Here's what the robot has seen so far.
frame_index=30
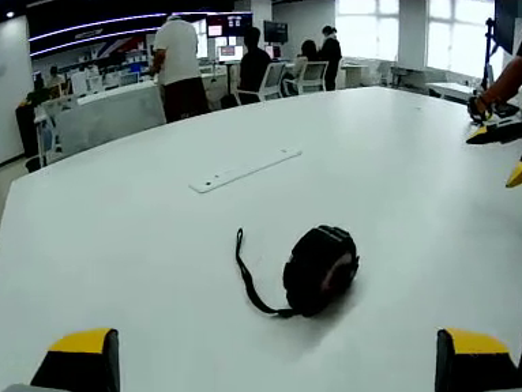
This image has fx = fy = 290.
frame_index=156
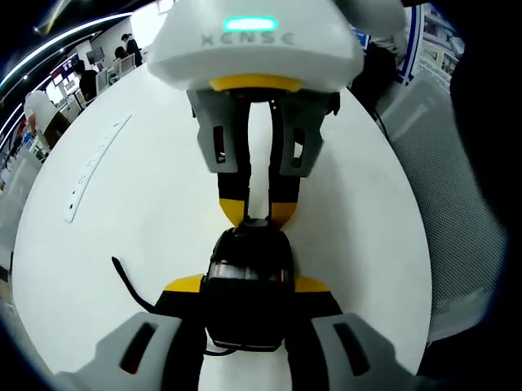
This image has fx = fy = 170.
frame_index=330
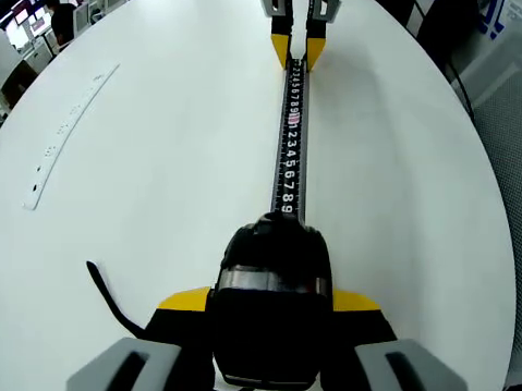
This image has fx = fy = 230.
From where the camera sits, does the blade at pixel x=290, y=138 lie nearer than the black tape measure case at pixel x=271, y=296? no
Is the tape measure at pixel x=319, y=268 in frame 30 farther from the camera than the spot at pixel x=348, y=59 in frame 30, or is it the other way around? the spot at pixel x=348, y=59 in frame 30
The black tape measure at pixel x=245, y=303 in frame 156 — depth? approximately 0.07 m
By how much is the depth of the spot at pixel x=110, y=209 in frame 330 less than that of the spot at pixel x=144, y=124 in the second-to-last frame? 0.10 m
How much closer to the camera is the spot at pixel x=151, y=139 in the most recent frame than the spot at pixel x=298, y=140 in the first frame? 0.59 m
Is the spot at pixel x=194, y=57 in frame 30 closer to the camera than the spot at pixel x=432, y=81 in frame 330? no
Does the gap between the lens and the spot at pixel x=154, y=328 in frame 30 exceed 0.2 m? yes
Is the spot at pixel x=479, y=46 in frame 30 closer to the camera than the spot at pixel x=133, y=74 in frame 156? no
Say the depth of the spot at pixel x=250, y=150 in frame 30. approximately 0.76 m
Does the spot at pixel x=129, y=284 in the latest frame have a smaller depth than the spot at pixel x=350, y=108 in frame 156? yes
